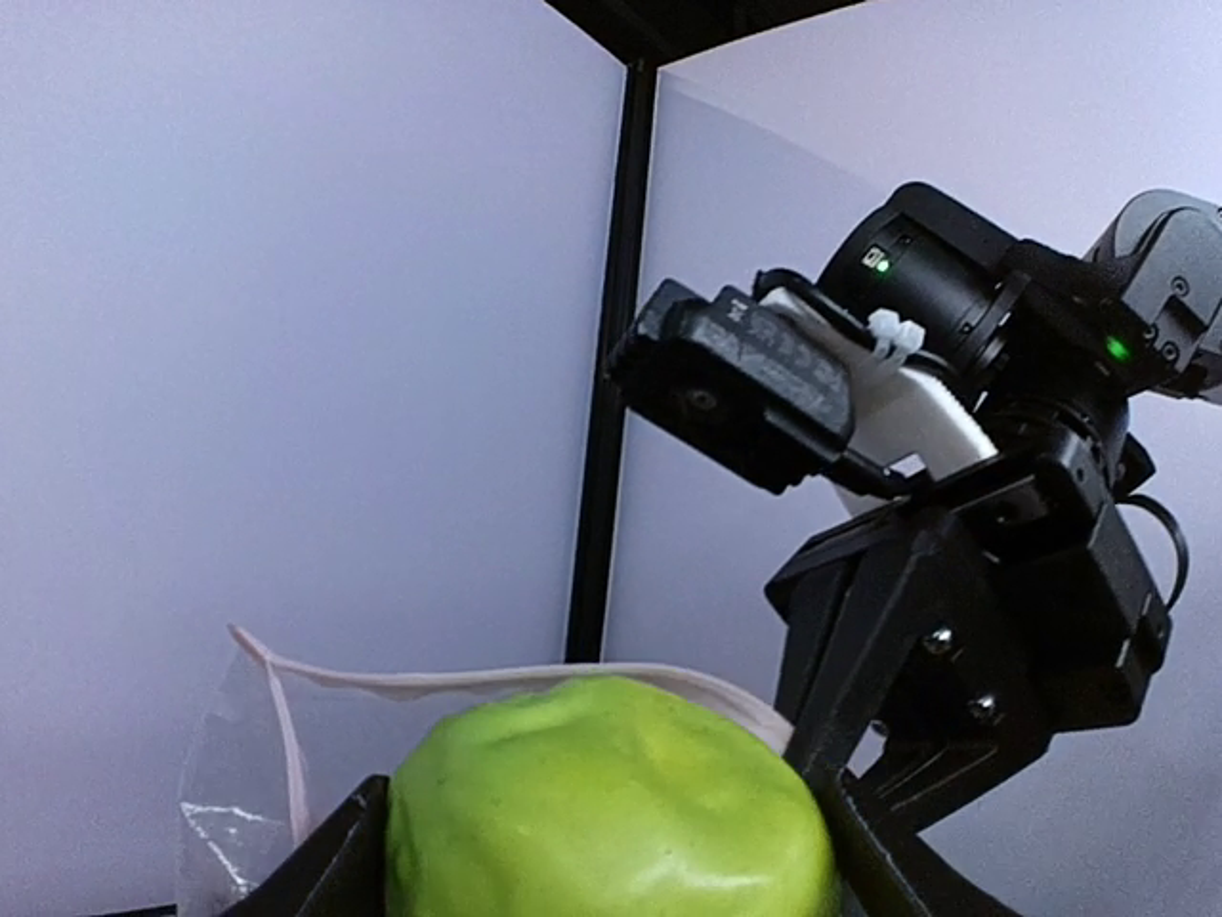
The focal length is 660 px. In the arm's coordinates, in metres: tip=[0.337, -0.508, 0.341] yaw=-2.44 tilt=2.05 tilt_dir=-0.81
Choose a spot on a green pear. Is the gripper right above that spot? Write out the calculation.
Green pear: pixel (596, 797)
Going straight down, the gripper lands at: (610, 808)
Offset right in the image ≈ -0.003 m
Offset up in the image ≈ -0.024 m
Image right, in the arm's axes = (cos(yaw), sin(yaw)) = (cos(-2.44), sin(-2.44)) = (-0.764, -0.645)
Image up, in the arm's axes = (-sin(yaw), cos(yaw)) = (0.645, -0.764)
Move = offset right × image right + offset up × image up = -0.003 × (-0.764, -0.645) + (-0.024) × (0.645, -0.764) = (-0.013, 0.020) m
Target = tip + move = (0.337, -0.508) + (-0.013, 0.020) = (0.324, -0.488) m
Length of the move = √((-0.013)² + 0.020²) = 0.024 m
Lined up (within 0.02 m)? 0.024 ≥ 0.02, so no
